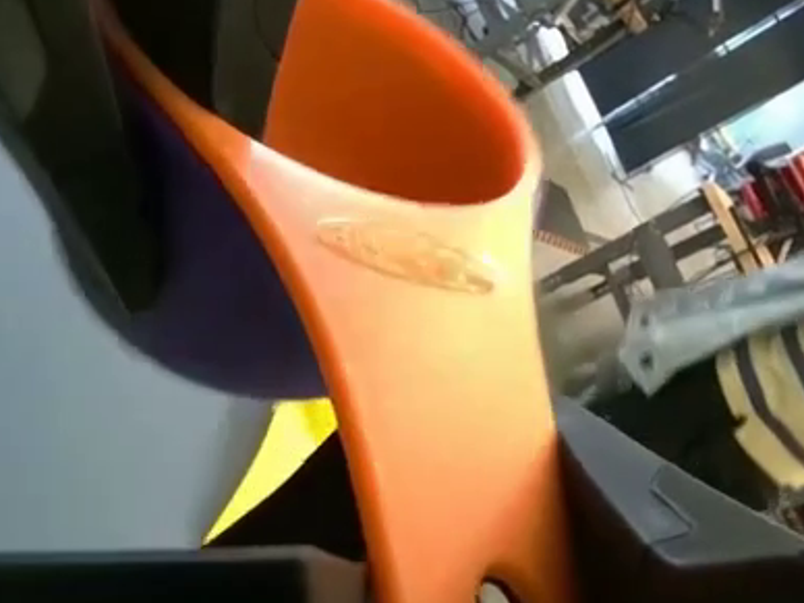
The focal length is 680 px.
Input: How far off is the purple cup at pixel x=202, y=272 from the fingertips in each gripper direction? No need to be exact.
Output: Left: 0.04 m, then up: 0.03 m, then back: 0.00 m.
